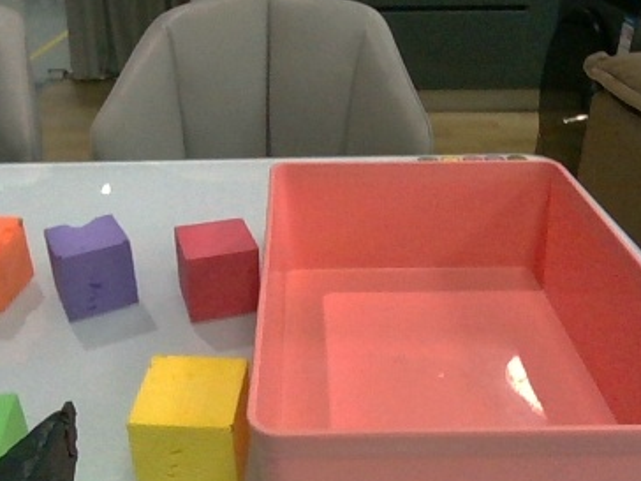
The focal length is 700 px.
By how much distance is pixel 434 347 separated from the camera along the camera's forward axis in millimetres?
539

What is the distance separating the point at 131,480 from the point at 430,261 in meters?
0.33

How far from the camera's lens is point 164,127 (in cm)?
103.0

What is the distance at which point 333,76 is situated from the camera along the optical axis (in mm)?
1043

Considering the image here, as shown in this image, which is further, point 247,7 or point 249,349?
point 247,7

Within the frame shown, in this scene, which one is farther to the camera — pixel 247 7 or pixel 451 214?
pixel 247 7

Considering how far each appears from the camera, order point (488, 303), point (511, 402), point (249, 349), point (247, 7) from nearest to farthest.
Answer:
point (511, 402) < point (249, 349) < point (488, 303) < point (247, 7)

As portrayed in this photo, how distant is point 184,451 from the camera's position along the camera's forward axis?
0.38 meters

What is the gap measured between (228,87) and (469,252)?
56.3cm

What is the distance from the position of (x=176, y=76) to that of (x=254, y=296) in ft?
1.89

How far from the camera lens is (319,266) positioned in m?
0.64

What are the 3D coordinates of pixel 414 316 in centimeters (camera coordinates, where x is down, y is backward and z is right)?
(6.2, -57.6, 7.6)

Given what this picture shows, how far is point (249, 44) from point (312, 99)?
4.95 inches

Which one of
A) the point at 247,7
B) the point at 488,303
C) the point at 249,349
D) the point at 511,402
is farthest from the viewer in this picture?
the point at 247,7

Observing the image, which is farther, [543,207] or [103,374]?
[543,207]

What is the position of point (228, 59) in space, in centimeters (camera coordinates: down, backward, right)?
(-27.1, -105.3, -13.9)

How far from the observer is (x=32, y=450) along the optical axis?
85mm

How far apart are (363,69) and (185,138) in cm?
28.5

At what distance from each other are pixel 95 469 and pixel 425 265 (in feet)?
1.11

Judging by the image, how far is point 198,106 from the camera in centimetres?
105.8

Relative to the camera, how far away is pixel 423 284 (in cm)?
61.8

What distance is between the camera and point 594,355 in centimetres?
50.9

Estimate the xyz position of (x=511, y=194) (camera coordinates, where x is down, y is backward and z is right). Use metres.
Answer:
(-0.039, -0.611, 0.163)
